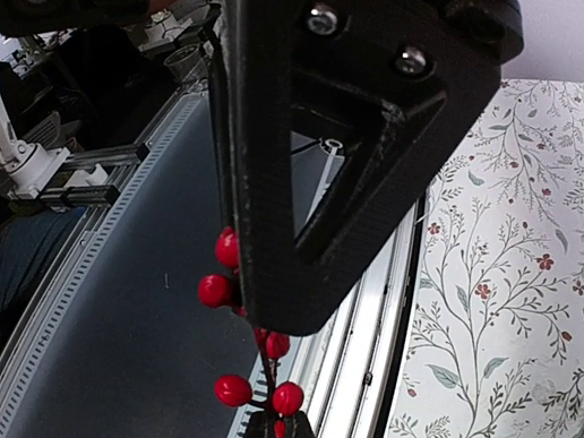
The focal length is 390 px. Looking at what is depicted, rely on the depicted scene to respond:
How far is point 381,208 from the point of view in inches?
3.12

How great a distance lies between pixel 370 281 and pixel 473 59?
0.332m

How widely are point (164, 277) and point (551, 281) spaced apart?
45.5cm

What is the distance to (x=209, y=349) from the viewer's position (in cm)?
39.3

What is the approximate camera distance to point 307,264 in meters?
0.075

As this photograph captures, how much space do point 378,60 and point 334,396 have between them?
31.4 centimetres

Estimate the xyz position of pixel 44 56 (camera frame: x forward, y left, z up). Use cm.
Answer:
(255.1, 203.2, 137.5)

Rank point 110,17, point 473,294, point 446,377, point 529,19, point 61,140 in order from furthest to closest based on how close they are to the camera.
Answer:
1. point 61,140
2. point 529,19
3. point 473,294
4. point 446,377
5. point 110,17

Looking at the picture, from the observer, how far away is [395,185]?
0.079 metres

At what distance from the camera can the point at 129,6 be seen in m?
0.088

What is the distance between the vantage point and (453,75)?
7.6cm

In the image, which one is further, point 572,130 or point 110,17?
point 572,130

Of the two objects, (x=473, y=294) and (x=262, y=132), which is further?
(x=473, y=294)

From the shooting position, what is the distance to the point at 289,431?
0.078 m

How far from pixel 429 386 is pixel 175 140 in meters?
0.608

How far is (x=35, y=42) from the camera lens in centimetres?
255.3

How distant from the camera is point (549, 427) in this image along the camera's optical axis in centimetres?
23.9

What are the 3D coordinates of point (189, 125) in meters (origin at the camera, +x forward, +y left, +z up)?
(0.729, 0.201, 0.186)

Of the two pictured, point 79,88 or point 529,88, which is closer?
point 529,88

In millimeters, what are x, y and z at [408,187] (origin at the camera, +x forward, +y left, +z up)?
(80, -25, 7)

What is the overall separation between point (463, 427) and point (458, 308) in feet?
0.374

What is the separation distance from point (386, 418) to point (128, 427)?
0.893 feet

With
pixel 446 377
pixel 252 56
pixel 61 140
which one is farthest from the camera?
pixel 61 140
